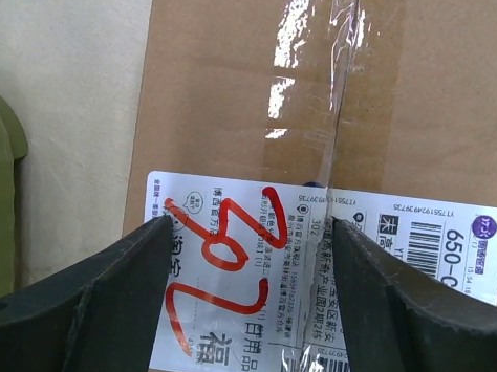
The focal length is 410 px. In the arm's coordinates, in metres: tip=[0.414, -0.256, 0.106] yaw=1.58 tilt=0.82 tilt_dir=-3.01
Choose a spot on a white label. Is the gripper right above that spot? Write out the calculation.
White label: pixel (241, 312)
Spot straight below the gripper: (250, 226)
Offset right in the image ≈ -0.004 m
Offset up in the image ≈ -0.032 m
Image right, in the arm's axes = (cos(yaw), sin(yaw)) = (cos(1.58), sin(1.58)) = (-0.009, 1.000)
Image up, in the arm's axes = (-sin(yaw), cos(yaw)) = (-1.000, -0.009)
Move = offset right × image right + offset up × image up = -0.004 × (-0.009, 1.000) + (-0.032) × (-1.000, -0.009) = (0.032, -0.004) m
Target = tip + move = (0.414, -0.256) + (0.032, -0.004) = (0.446, -0.260) m
Length of the move = √(0.032² + (-0.004)²) = 0.032 m
Lined up (within 0.02 m)? 0.032 ≥ 0.02, so no
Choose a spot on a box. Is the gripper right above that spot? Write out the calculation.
Box: pixel (445, 74)
Spot straight below the gripper: (250, 226)
Offset right in the image ≈ 0.068 m
Offset up in the image ≈ 0.054 m
Image right, in the arm's axes = (cos(yaw), sin(yaw)) = (cos(1.58), sin(1.58)) = (-0.009, 1.000)
Image up, in the arm's axes = (-sin(yaw), cos(yaw)) = (-1.000, -0.009)
Move = offset right × image right + offset up × image up = 0.068 × (-0.009, 1.000) + 0.054 × (-1.000, -0.009) = (-0.055, 0.068) m
Target = tip + move = (0.414, -0.256) + (-0.055, 0.068) = (0.359, -0.188) m
Length of the move = √((-0.055)² + 0.068²) = 0.087 m
Lined up (within 0.02 m)? 0.087 ≥ 0.02, so no
